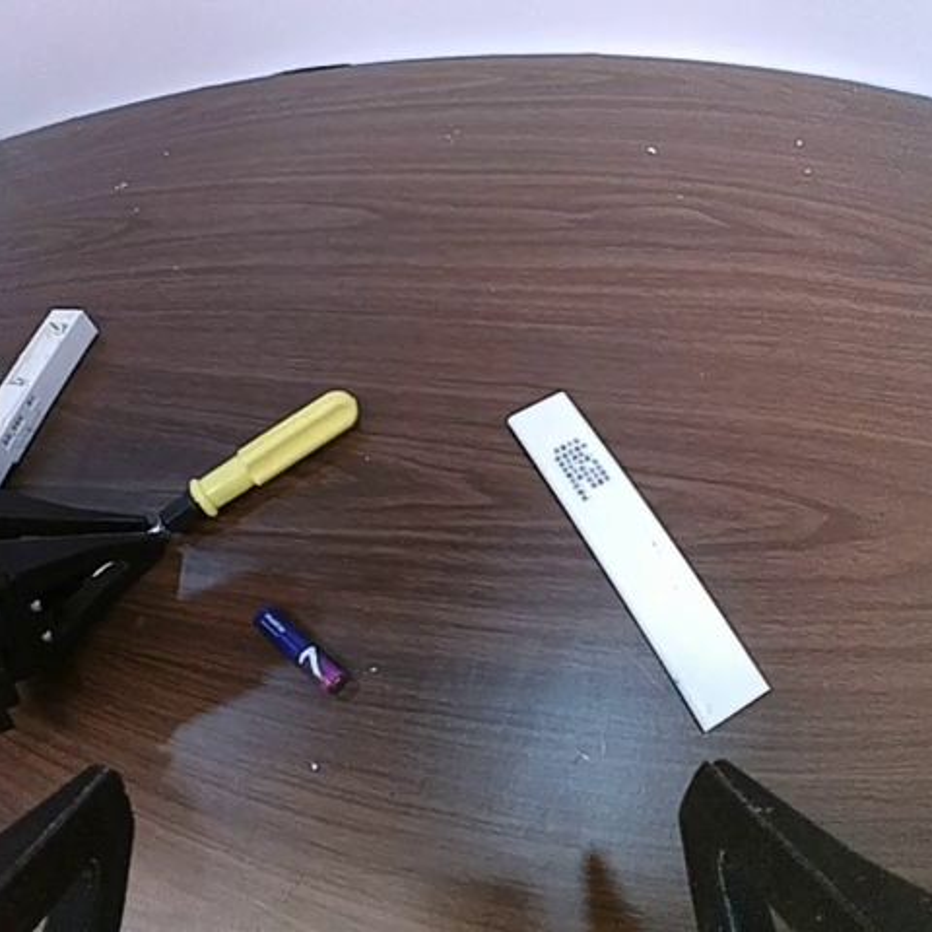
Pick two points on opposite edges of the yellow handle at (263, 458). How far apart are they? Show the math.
Physical size: about 8.3 cm
Edge pixels: (197, 502), (355, 399)
Size in pixels = sqrt((355 - 197)^2 + (502 - 399)^2) = 189 px
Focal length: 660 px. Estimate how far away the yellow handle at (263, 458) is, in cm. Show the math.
Depth = focal length * physical size / size in pixels = 660 * 8.3 / 189 = 29.0 cm
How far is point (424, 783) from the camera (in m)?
0.21
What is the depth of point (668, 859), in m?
0.18
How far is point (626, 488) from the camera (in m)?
0.25
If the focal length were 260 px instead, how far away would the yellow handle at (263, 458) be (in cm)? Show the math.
Depth = focal length * physical size / size in pixels = 260 * 8.3 / 189 = 11.4 cm
